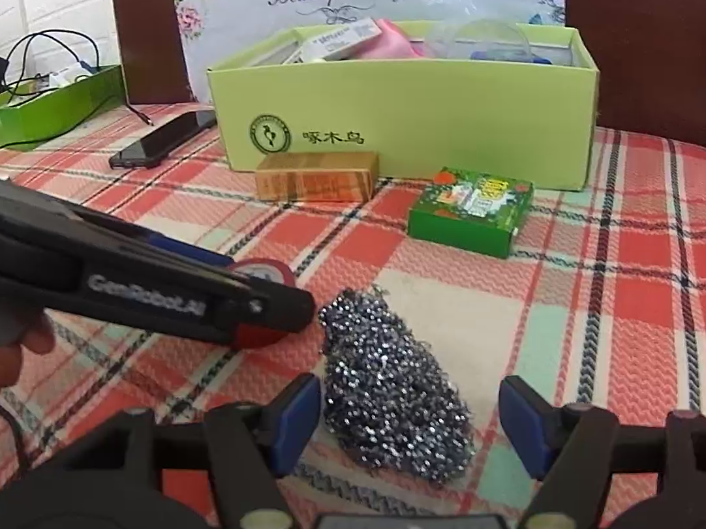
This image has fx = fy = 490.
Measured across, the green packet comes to 2.4 inches.
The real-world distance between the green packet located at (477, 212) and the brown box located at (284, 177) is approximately 5.3 inches.
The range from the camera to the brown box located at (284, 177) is 12.5 inches.
